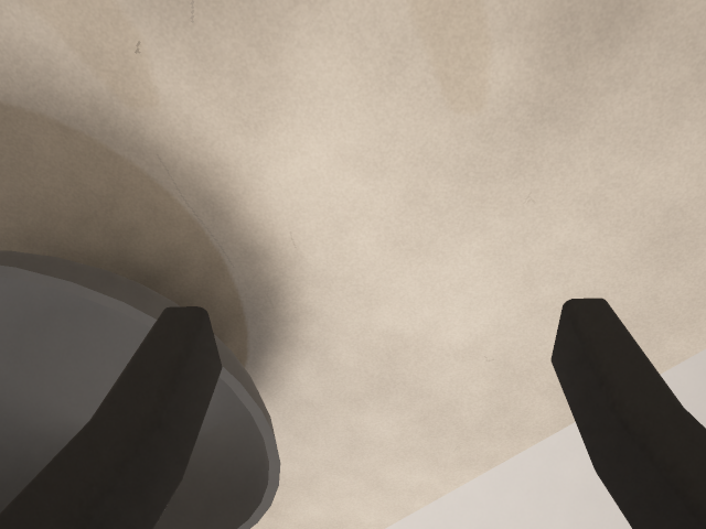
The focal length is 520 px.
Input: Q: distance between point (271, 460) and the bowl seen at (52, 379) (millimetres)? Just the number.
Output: 80
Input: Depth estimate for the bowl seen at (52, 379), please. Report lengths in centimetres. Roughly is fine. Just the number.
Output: 17
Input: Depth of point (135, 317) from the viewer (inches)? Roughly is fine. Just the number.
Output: 4
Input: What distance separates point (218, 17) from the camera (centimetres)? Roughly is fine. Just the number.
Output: 11
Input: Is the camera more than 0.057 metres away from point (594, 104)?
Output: Yes.
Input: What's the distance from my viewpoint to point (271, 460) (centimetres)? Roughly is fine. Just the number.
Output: 14
